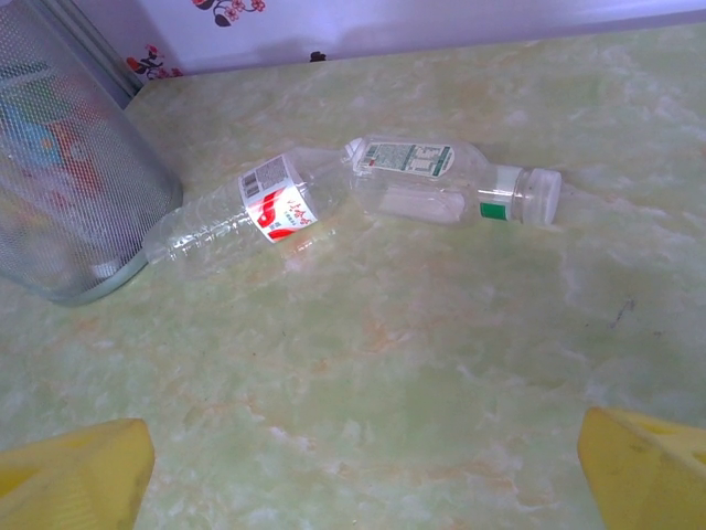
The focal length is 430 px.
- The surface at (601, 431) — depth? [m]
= 0.08
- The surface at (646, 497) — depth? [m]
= 0.07
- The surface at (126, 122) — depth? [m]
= 0.46
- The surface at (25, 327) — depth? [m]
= 0.49
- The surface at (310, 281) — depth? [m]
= 0.38
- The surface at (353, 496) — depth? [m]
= 0.28
